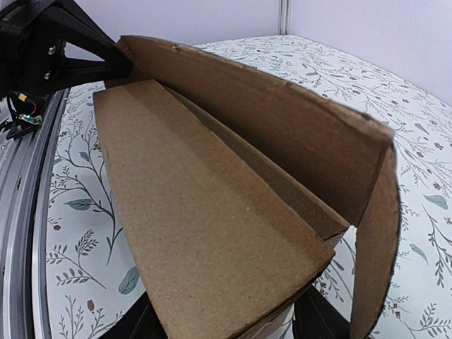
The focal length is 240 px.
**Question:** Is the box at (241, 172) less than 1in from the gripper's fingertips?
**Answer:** Nope

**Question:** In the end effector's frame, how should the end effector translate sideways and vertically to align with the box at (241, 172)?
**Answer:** Right 0.2in, then up 1.8in

